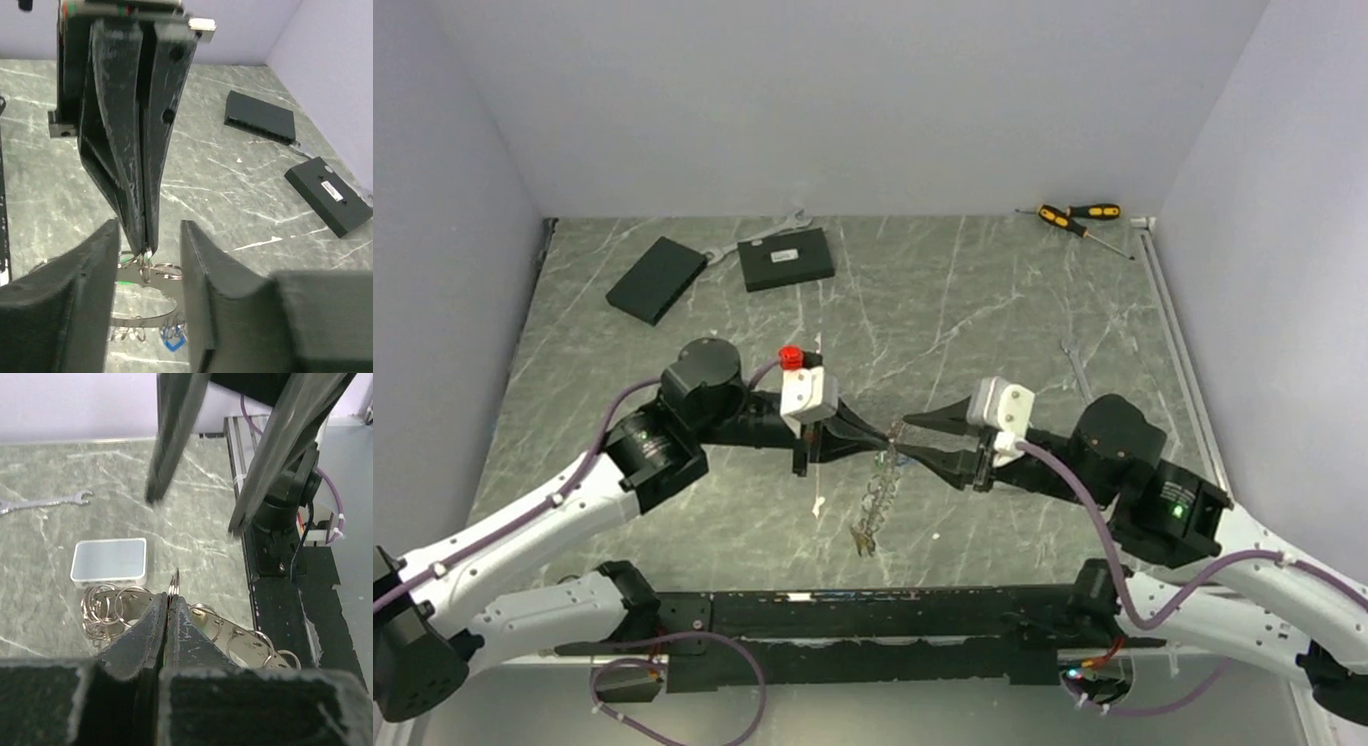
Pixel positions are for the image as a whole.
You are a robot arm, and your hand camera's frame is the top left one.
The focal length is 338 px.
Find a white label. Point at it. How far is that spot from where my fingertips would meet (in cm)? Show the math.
Where the fingertips would meet: at (150, 227), depth ≈ 14.9 cm
White label: at (334, 191), depth ≈ 66.0 cm
Ahead = object depth − fingertip depth = 66.0 − 14.9 = 51.1 cm
Right of the fingertips ≈ 34.2 cm
Down from the fingertips ≈ -0.6 cm
Distance = √(ahead² + right² + down²) = √(51.1² + 34.2² + (-0.6)²) = 61.5 cm
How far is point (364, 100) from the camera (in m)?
0.72
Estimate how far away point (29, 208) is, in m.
0.50
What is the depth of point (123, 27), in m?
0.15
